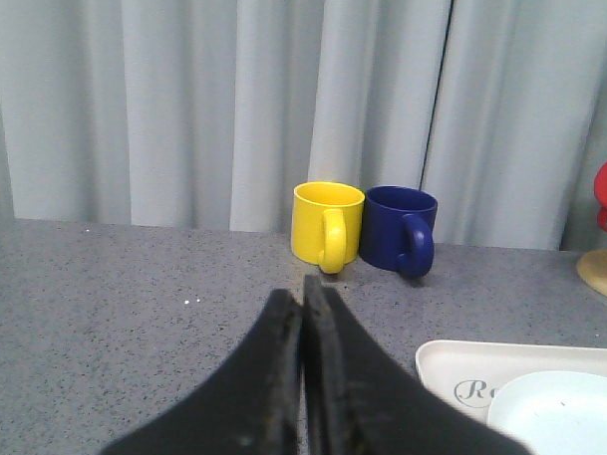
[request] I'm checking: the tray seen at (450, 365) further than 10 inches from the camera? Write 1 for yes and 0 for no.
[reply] 1
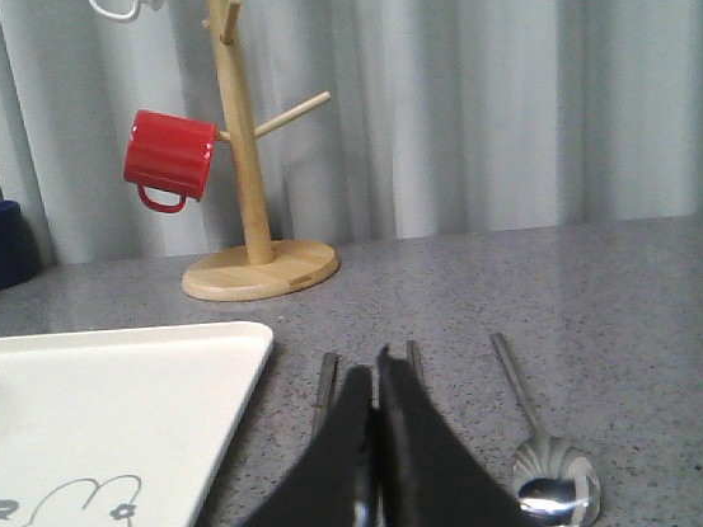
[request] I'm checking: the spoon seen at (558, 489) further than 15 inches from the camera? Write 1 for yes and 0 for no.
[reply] 0
